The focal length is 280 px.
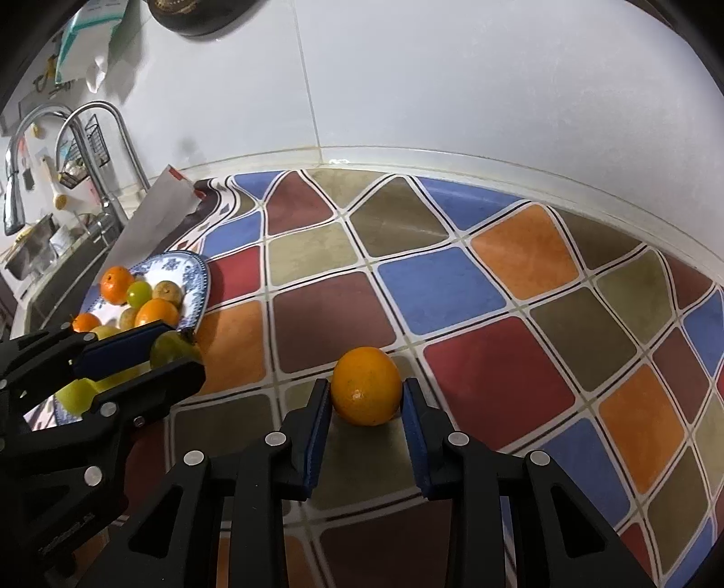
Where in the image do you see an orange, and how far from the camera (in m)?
(365, 386), 0.108 m

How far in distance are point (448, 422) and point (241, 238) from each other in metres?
0.252

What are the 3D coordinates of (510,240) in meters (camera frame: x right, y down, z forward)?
(0.107, -0.052, 0.184)

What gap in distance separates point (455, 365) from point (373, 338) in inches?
1.91

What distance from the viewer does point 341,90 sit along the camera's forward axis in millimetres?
186

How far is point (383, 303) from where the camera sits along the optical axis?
17.5 cm

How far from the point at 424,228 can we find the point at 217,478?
21.1 centimetres

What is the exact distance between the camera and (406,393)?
0.109m

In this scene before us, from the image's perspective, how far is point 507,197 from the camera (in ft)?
0.572

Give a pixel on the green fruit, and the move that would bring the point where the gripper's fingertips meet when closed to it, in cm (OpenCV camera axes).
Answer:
(169, 348), offset (-8.8, -2.0, -2.9)

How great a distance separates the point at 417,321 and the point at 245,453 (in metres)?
0.119

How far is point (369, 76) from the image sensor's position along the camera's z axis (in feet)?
0.552

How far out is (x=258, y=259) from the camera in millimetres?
224

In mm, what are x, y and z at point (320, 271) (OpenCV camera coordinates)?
(-34, -30, 203)

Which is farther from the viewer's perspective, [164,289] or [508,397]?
[164,289]

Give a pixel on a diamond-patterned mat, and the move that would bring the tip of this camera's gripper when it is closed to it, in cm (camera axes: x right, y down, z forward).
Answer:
[452,281], offset (5.7, -5.7, 5.3)

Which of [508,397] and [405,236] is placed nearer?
[508,397]

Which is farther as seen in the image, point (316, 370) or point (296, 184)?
point (296, 184)

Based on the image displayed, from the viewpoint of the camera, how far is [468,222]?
0.196 metres

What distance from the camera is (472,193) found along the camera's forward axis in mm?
185
